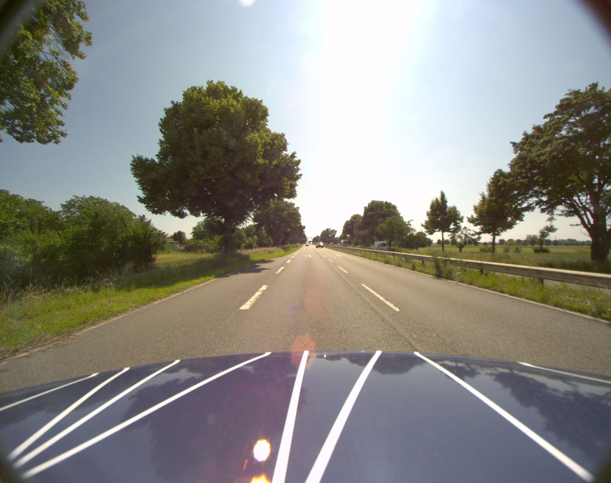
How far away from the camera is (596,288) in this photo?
4.64m

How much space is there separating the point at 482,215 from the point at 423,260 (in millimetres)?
18835

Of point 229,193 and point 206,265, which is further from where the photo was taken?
point 229,193

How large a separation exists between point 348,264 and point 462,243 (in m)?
49.6

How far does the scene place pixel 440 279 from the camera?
8864mm

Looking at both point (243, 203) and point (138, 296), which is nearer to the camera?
point (138, 296)

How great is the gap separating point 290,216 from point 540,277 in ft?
135

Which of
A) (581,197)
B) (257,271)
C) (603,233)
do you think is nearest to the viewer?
(257,271)

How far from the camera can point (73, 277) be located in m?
12.8

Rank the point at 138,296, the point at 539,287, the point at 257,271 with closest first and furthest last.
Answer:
1. the point at 539,287
2. the point at 138,296
3. the point at 257,271

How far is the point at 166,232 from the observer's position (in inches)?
1834

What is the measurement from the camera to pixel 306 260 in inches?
778

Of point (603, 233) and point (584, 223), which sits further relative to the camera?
point (584, 223)

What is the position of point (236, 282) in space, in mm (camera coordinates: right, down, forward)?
(-3118, 1698, 9458)

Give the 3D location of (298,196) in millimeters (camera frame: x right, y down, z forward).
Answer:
(-837, -5026, 22682)

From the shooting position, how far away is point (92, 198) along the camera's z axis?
49557 mm

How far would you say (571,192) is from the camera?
15.1 meters

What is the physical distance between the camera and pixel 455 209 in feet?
108

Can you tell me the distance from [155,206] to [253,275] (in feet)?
30.3

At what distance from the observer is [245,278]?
10.4 metres

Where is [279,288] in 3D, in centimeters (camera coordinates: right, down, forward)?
(-102, 167, 811)

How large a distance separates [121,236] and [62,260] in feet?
12.1

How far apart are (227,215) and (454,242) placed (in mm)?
54121
